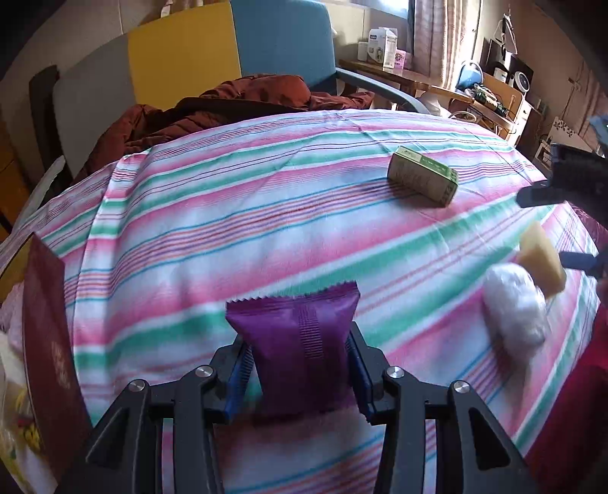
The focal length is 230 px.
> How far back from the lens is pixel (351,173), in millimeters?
219 mm
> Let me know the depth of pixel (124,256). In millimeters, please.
156 mm
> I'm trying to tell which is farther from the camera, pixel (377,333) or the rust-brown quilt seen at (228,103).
The rust-brown quilt seen at (228,103)
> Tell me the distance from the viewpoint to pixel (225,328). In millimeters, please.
126 mm
